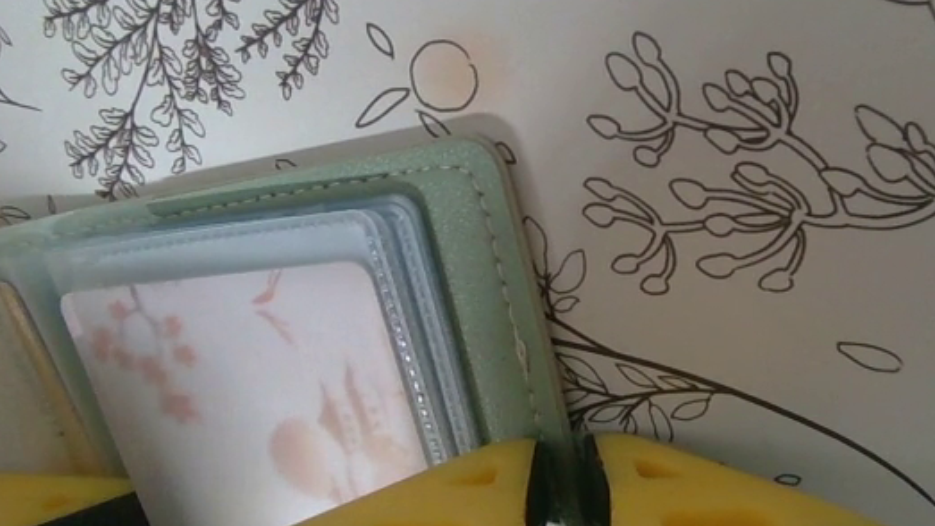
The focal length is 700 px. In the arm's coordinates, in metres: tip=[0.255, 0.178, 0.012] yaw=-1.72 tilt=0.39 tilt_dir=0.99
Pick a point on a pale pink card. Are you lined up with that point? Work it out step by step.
Pale pink card: pixel (252, 394)
Spot straight below the gripper: (566, 467)
Gap right in the picture ~ -0.045 m
Gap up in the picture ~ 0.006 m
Picture right, in the arm's axes = (cos(yaw), sin(yaw)) = (cos(-1.72), sin(-1.72)) = (-0.149, -0.989)
Picture up, in the arm's axes = (-sin(yaw), cos(yaw)) = (0.989, -0.149)
Move = gap right * picture right + gap up * picture up = -0.045 * (-0.149, -0.989) + 0.006 * (0.989, -0.149) = (0.013, 0.044) m
New position = tip + move = (0.255, 0.178) + (0.013, 0.044) = (0.268, 0.222) m
Length of the move = sqrt(0.013**2 + 0.044**2) = 0.046 m
Lined up (within 0.02 m)? 0.046 >= 0.02, so no
